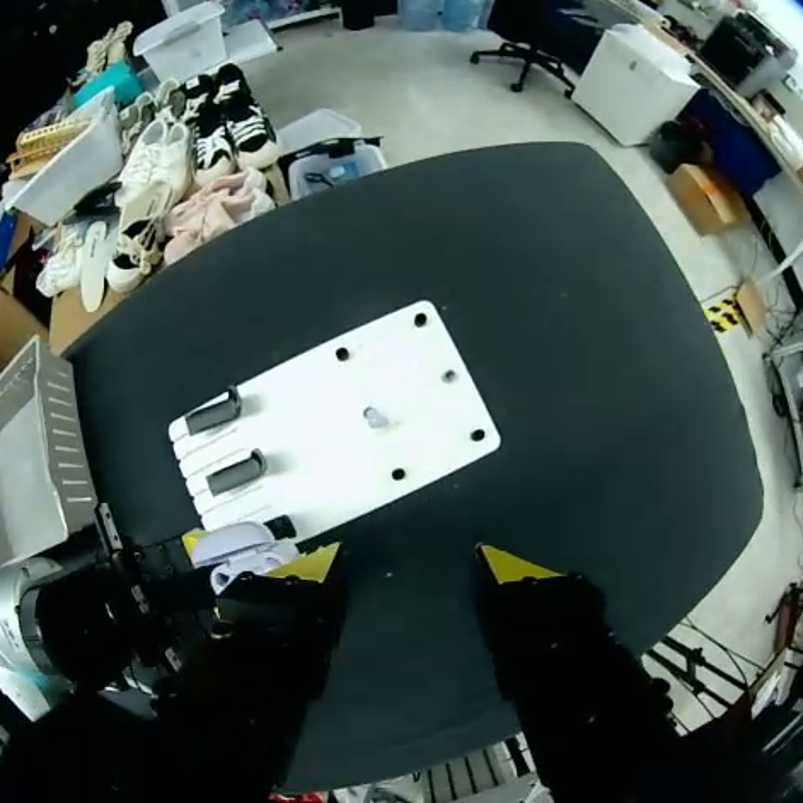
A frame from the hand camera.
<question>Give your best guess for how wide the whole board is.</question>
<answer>Around 16.0 cm</answer>
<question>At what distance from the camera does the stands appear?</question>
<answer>Around 28.8 cm</answer>
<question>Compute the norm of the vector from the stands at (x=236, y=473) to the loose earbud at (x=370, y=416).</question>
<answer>Around 13.1 cm</answer>
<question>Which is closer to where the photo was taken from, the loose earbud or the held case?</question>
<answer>The held case</answer>
